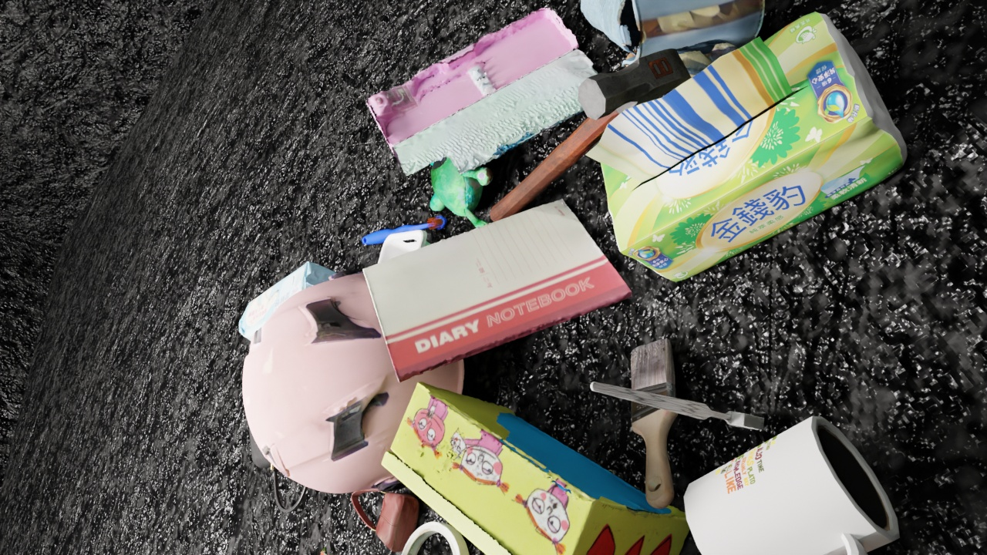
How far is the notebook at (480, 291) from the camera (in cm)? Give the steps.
Opposite edges: (380, 330), (600, 248)
True span parallel to the image plane ≈ 21.1 cm
Apparent span = √((600 - 380)² + (330 - 248)²) = 235 px
Focal length ≈ 710 px
Depth = focal length · true span / apparent span = 710 · 21.1 / 235 = 63.7 cm
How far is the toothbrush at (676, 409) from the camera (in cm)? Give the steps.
Opposite edges: (589, 387), (764, 424)
True span parallel to the image plane ≈ 10.6 cm
Apparent span = √((764 - 589)² + (424 - 387)²) = 179 px
Depth = focal length · true span / apparent span = 710 · 10.6 / 179 = 42.0 cm
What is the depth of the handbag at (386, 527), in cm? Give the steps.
Opposite edges: (352, 503), (419, 503)
True span parallel to the image plane ≈ 7.0 cm
Apparent span = 419 - 352 = 67 px
Depth = focal length · true span / apparent span = 710 · 7.0 / 67 = 74.2 cm
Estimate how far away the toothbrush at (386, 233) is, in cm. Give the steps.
Opposite edges: (361, 241), (446, 220)
True span parallel to the image plane ≈ 11.3 cm
Apparent span = √((446 - 361)² + (241 - 220)²) = 88 px
Depth = focal length · true span / apparent span = 710 · 11.3 / 88 = 91.2 cm
